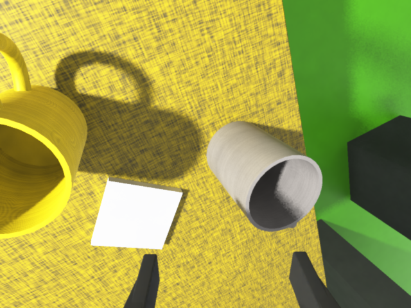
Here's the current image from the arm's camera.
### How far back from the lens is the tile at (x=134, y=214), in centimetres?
26.5

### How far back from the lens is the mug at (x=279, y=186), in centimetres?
25.5

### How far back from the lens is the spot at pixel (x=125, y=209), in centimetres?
25.9

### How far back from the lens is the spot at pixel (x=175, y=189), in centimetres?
27.4

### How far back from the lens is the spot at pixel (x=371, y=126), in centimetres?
153.5

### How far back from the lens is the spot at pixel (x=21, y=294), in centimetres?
26.9

